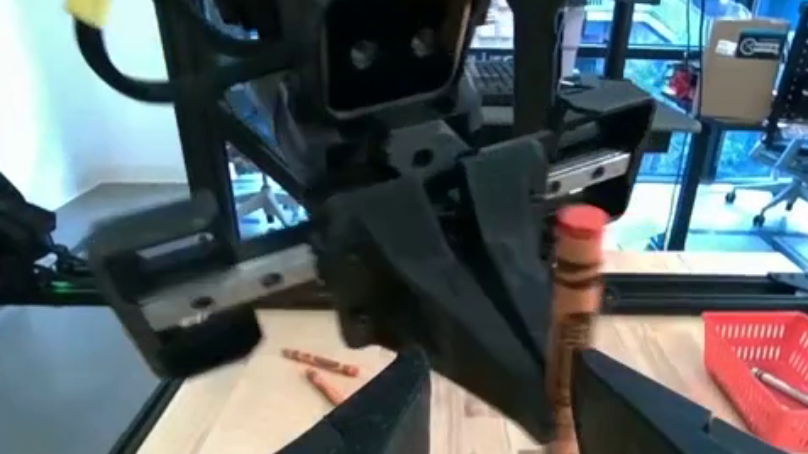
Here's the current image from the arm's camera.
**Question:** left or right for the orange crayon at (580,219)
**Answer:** It's right for the orange crayon at (580,219).

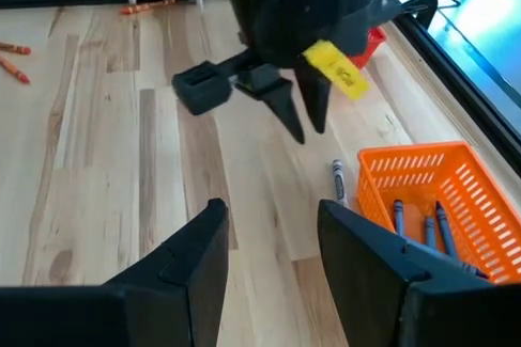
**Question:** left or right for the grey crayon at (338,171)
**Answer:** It's right for the grey crayon at (338,171).

